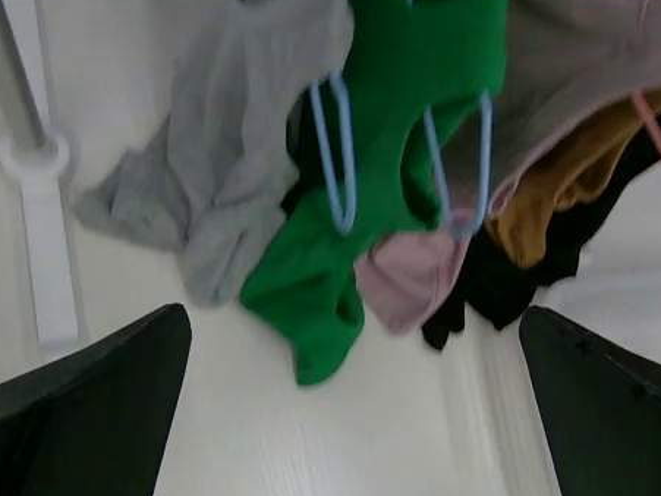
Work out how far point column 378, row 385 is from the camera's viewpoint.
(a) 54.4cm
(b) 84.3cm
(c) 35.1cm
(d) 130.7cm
(a) 54.4cm
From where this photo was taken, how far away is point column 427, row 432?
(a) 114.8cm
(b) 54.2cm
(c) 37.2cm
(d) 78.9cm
(b) 54.2cm
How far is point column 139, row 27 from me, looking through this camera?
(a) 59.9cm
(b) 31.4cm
(a) 59.9cm
